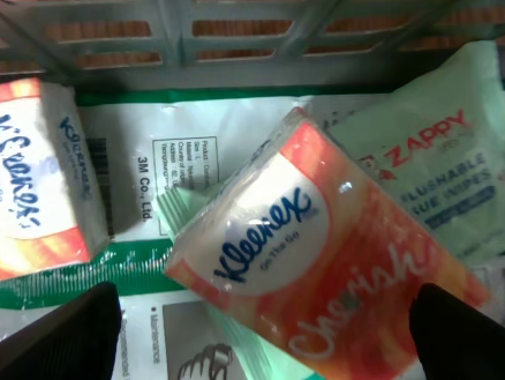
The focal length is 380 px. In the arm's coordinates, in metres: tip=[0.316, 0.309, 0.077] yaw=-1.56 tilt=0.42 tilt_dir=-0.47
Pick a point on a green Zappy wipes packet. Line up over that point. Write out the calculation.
Green Zappy wipes packet: pixel (439, 162)
Spot straight below the gripper: (260, 305)
Gap right in the picture: about 0.067 m
Gap up in the picture: about 0.035 m
Picture right, in the arm's axes = (cos(yaw), sin(yaw)) = (cos(-1.56), sin(-1.56)) = (0.011, -1.000)
Picture up, in the arm's axes = (-sin(yaw), cos(yaw)) = (1.000, 0.011)
Move = gap right * picture right + gap up * picture up = 0.067 * (0.011, -1.000) + 0.035 * (1.000, 0.011) = (0.036, -0.067) m
Target = tip + move = (0.316, 0.309) + (0.036, -0.067) = (0.352, 0.242) m
Length of the move = sqrt(0.036^2 + (-0.067)^2) = 0.076 m
Lined up before the move (within 0.02 m)? 0.076 >= 0.02, so no
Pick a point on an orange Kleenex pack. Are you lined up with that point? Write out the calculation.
Orange Kleenex pack: pixel (319, 253)
Spot straight below the gripper: (260, 305)
Gap right in the picture: about 0.014 m
Gap up in the picture: about 0.015 m
Picture right, in the arm's axes = (cos(yaw), sin(yaw)) = (cos(-1.56), sin(-1.56)) = (0.011, -1.000)
Picture up, in the arm's axes = (-sin(yaw), cos(yaw)) = (1.000, 0.011)
Move = gap right * picture right + gap up * picture up = 0.014 * (0.011, -1.000) + 0.015 * (1.000, 0.011) = (0.015, -0.014) m
Target = tip + move = (0.316, 0.309) + (0.015, -0.014) = (0.331, 0.295) m
Length of the move = sqrt(0.015^2 + (-0.014)^2) = 0.021 m
Lined up (within 0.02 m)? 0.021 >= 0.02, so no
